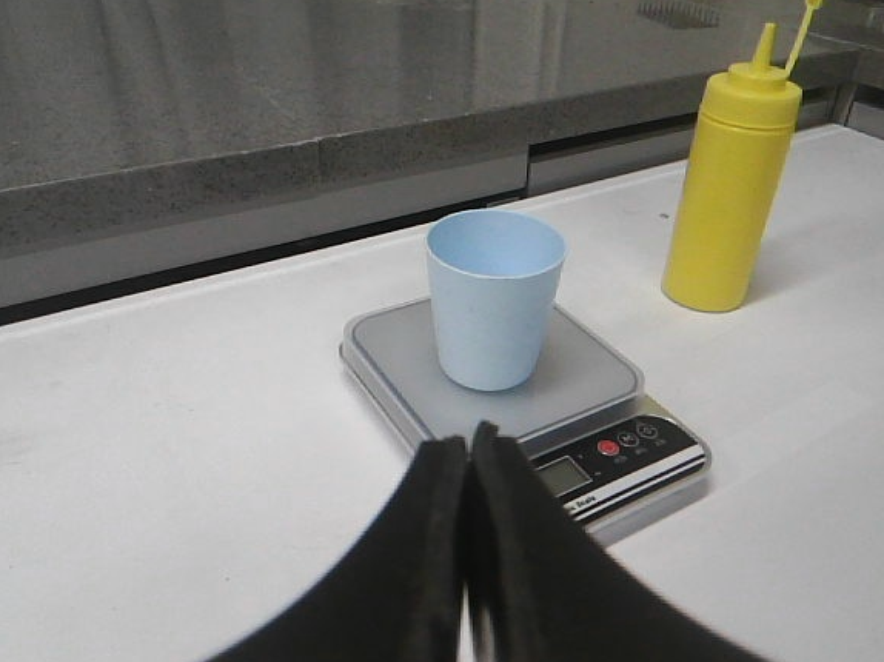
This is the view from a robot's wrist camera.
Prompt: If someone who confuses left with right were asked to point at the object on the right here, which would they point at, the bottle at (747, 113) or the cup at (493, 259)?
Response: the cup

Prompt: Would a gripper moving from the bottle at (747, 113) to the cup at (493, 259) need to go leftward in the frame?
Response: yes

